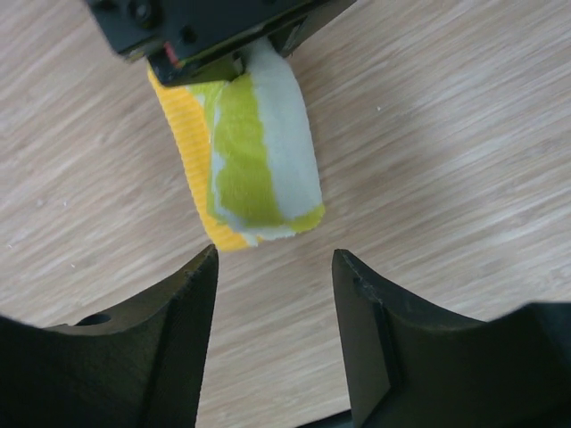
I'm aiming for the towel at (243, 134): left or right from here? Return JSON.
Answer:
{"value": "left"}
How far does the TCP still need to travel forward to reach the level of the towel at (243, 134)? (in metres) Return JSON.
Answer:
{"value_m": 0.04}
